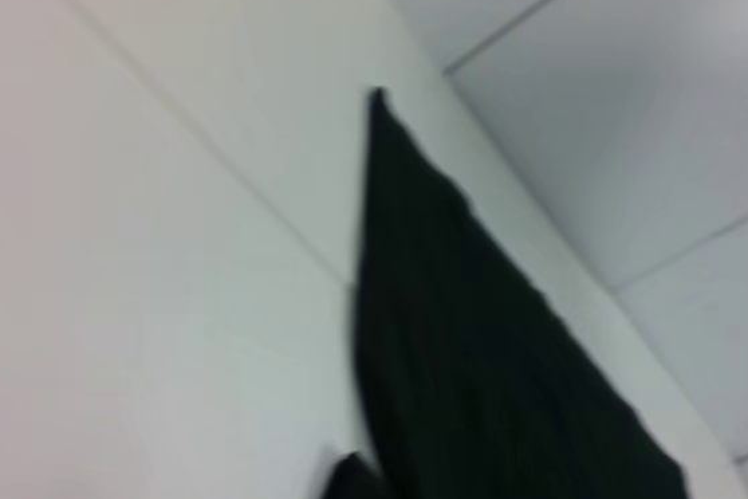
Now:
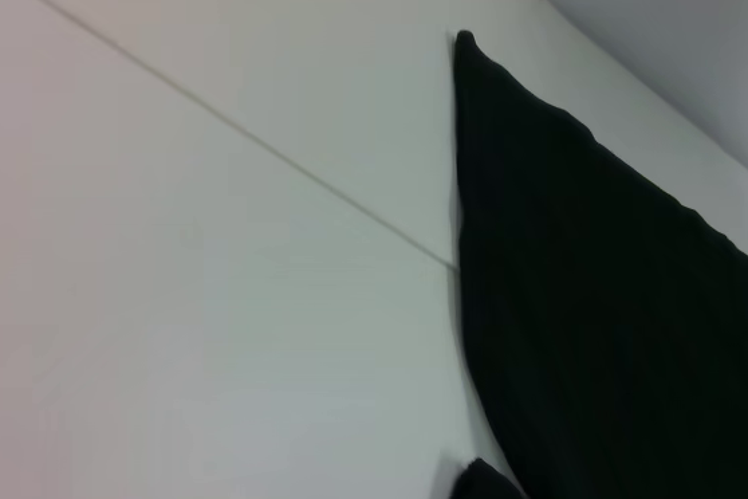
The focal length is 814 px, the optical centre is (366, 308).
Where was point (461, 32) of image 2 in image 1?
[378, 88]
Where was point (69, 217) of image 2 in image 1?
[33, 154]
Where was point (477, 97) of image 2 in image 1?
[385, 147]
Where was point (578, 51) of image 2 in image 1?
[467, 132]
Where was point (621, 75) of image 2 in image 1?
[498, 163]
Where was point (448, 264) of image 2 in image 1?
[345, 282]
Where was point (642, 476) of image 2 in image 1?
out of view
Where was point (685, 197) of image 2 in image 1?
[537, 279]
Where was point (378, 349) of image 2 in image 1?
[282, 340]
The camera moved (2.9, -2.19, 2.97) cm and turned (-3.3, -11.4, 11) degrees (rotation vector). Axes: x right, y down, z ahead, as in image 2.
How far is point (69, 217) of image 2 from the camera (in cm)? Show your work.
Same point in image 1: (33, 154)
Lens distortion: small
With the camera's turn undone = (33, 154) rotated by (3.3, 11.4, -11) degrees = (181, 164)
Disparity in x = 181 - 69 = 112 px
Pixels from centre = 181 - 366 = -185 px
Depth = (focal length · move right - pixels from centre · move ahead) / disparity = (814 · 2.9 - (-185) · 2.97) / 112 = (2360.6 - (-549.45)) / 112 = 2910.05 / 112 = 26.0 cm
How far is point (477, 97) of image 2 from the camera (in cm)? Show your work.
Same point in image 1: (385, 147)
Lens distortion: small
With the camera's turn undone = (385, 147) rotated by (3.3, 11.4, -11) degrees = (513, 77)
Disparity in x = 513 - 477 = 36 px
Pixels from centre = 513 - 366 = 147 px
Depth = (focal length · move right - pixels from centre · move ahead) / disparity = (814 · 2.9 - 147 · 2.97) / 36 = (2360.6 - 436.59) / 36 = 1924.01 / 36 = 53.4 cm
